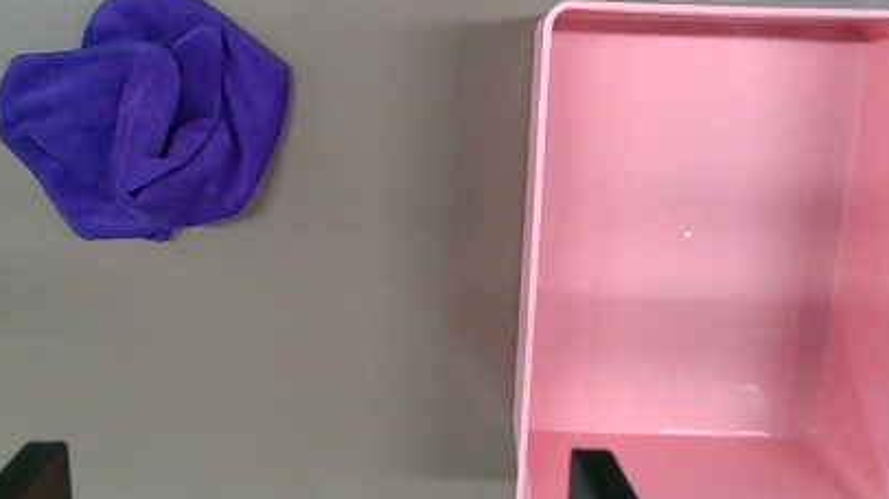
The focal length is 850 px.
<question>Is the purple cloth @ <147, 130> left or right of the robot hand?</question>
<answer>Left.</answer>
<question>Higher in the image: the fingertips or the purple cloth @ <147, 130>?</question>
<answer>The purple cloth @ <147, 130>.</answer>
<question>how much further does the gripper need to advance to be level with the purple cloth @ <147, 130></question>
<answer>38.7 cm.</answer>
